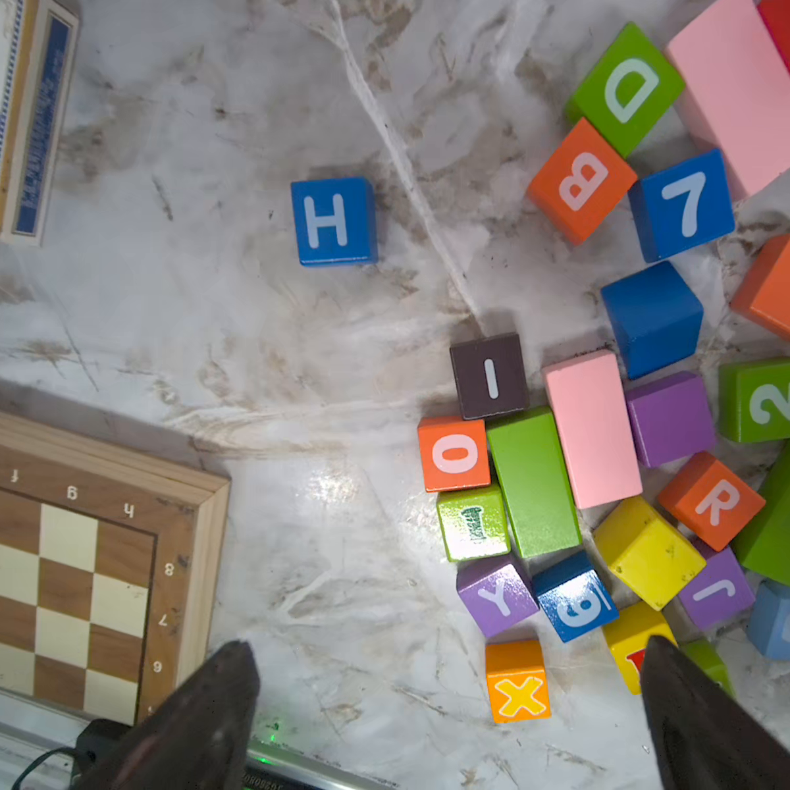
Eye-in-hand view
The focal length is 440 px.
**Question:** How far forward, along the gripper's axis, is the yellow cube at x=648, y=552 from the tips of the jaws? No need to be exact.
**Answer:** 8 cm

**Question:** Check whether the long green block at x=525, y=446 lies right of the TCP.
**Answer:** Yes

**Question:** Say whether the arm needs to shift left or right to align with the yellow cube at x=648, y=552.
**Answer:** Right

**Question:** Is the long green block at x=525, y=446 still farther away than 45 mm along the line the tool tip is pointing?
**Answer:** Yes

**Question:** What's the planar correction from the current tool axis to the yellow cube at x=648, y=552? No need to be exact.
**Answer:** Right by 8 cm, down by 4 cm

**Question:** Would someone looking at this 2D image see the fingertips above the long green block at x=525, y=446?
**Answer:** No

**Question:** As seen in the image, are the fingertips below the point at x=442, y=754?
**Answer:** No

